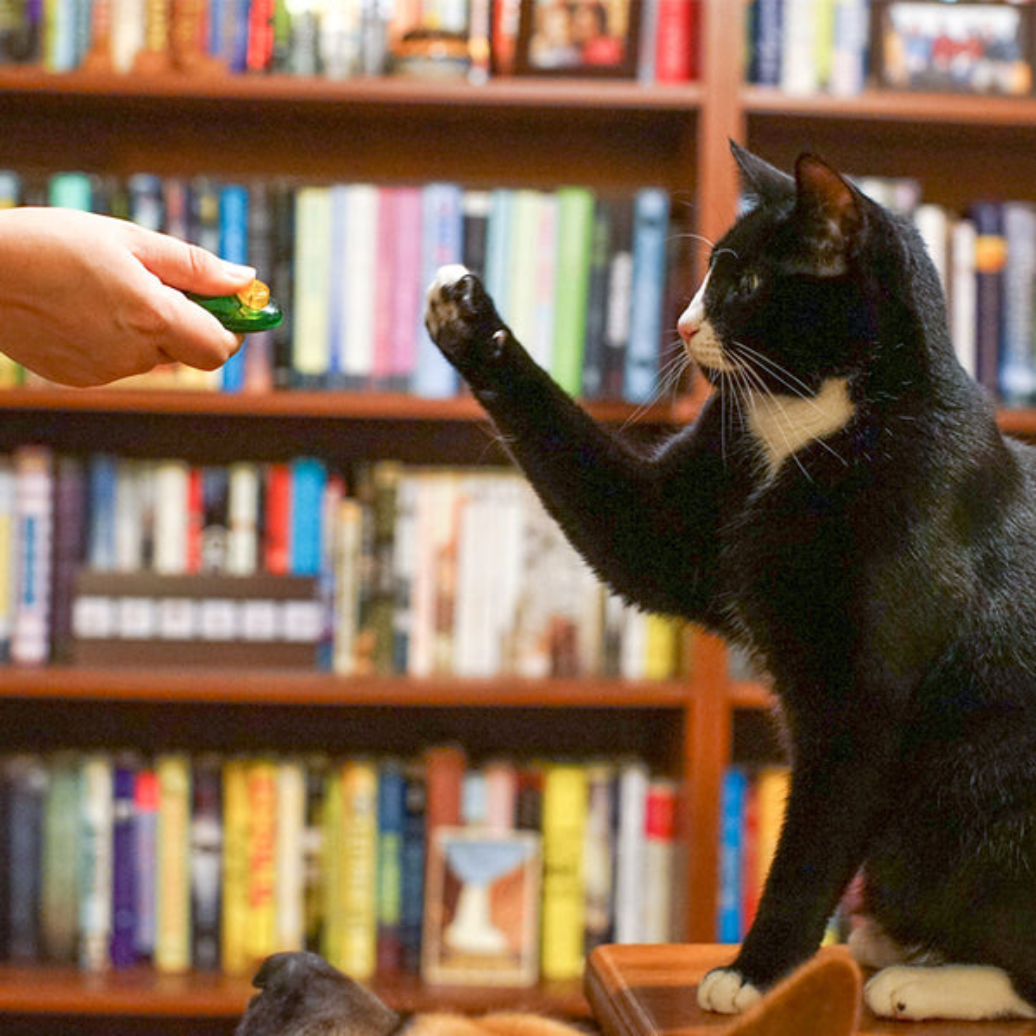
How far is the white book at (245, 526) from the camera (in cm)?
166.9
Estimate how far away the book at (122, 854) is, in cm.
165.8
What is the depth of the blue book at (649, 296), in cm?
165.2
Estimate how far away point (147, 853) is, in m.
1.66
